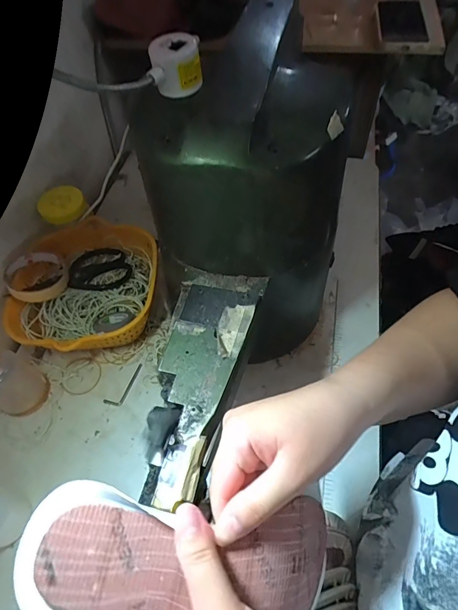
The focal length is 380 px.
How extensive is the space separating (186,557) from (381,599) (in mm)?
184

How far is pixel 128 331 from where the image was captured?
0.499 meters

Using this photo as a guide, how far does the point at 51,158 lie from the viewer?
2.108ft

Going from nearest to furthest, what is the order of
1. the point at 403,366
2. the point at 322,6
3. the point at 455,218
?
the point at 403,366
the point at 322,6
the point at 455,218

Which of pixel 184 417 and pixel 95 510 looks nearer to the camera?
pixel 95 510

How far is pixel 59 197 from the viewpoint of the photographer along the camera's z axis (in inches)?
22.26

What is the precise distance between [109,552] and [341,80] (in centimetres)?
72.9

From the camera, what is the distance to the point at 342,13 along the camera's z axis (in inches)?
24.47

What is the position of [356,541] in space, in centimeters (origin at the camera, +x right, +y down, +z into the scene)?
(12.9, 23.9, 38.3)

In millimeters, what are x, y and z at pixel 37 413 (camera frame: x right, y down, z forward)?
(-256, 144, 505)

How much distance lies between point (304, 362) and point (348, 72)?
19.20 inches

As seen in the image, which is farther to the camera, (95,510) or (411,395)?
(411,395)

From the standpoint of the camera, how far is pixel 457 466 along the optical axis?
23.2 centimetres

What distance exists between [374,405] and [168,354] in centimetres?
17.8

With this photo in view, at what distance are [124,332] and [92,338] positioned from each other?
0.040 m

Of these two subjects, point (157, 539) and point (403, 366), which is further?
point (403, 366)

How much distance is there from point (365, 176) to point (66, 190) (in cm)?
53.6

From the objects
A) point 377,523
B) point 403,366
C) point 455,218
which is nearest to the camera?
point 403,366

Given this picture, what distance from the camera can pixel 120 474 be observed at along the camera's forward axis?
1.491ft

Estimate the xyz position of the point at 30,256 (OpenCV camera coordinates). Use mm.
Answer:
(-283, -69, 539)

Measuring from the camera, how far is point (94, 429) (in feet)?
1.609

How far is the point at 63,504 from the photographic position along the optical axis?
21.7cm

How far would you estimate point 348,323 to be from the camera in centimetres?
55.7
